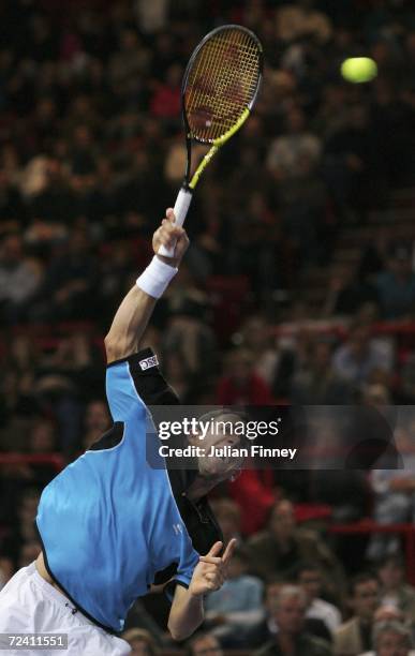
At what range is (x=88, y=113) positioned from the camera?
35123 mm

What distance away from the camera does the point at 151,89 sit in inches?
1365

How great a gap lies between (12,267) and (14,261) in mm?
76

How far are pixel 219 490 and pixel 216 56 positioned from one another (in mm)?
9004

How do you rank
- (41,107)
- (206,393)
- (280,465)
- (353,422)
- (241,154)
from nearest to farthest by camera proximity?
(280,465), (353,422), (206,393), (241,154), (41,107)

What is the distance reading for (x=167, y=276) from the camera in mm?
11627

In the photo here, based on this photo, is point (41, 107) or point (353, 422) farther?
point (41, 107)

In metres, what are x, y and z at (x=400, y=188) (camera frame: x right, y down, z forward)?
(1.99, -1.44, 29.96)

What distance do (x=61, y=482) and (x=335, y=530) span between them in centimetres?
874

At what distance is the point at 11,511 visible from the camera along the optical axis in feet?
72.7

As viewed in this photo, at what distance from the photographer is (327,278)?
29.4 meters

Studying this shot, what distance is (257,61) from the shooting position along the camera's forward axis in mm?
13107

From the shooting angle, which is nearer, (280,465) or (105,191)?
(280,465)

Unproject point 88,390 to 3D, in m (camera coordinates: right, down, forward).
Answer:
(-1.02, 0.54, 24.92)

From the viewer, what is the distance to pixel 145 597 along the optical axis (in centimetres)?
1937

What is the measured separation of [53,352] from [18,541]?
722 centimetres

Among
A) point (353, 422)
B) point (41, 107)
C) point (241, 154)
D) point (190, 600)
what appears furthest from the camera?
point (41, 107)

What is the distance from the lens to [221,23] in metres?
35.8

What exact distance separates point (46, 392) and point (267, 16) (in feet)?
36.1

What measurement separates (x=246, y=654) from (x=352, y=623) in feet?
2.59

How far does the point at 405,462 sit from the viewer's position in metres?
19.8

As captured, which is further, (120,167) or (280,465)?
(120,167)

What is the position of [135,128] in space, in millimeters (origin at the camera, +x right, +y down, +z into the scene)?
(-831, -2312, 33583)
